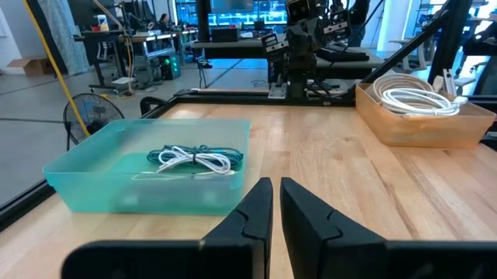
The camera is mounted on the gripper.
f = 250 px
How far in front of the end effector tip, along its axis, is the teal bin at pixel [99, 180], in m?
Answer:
0.170 m.
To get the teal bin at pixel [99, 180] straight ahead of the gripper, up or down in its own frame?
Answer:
Down.
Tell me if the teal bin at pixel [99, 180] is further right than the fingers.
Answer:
No.
